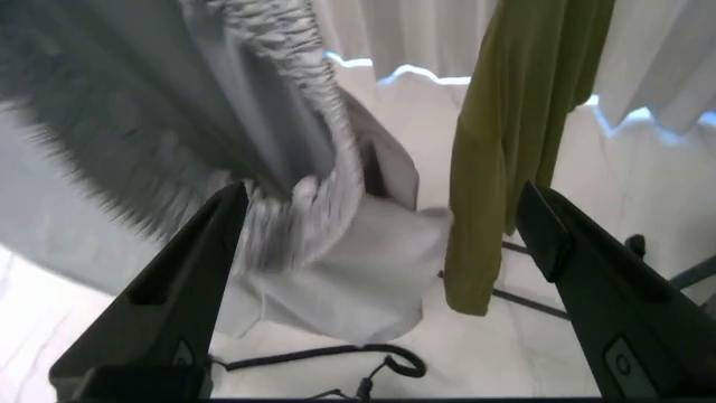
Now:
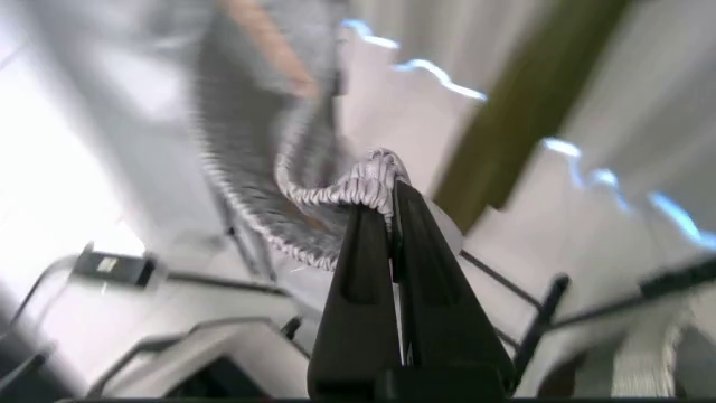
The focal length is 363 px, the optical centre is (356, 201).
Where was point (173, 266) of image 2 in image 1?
[229, 355]
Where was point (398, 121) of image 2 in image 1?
[402, 134]
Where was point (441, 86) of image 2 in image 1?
[432, 83]
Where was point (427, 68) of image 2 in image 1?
[412, 71]
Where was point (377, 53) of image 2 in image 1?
[361, 73]
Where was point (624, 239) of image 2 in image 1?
[688, 174]
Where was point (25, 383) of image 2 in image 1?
out of view
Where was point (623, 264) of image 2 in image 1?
[698, 203]
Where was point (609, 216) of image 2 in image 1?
[660, 156]
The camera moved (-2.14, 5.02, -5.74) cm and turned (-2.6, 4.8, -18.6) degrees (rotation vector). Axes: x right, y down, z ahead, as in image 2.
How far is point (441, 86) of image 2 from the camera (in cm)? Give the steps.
Match in image 1: (432, 83)
Lens distortion: small
Without the rotation = (432, 83) rotated by (2.6, -4.8, 18.6) degrees = (438, 93)
Disparity in y = 93 - 86 = 7 px, too small to triangulate
Estimated depth ~ 145.4 cm
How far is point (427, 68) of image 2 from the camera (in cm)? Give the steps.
Match in image 1: (412, 71)
Lens distortion: small
Without the rotation = (412, 71) rotated by (2.6, -4.8, 18.6) degrees = (423, 74)
Disparity in y = 74 - 68 = 6 px, too small to triangulate
Estimated depth ~ 148.9 cm
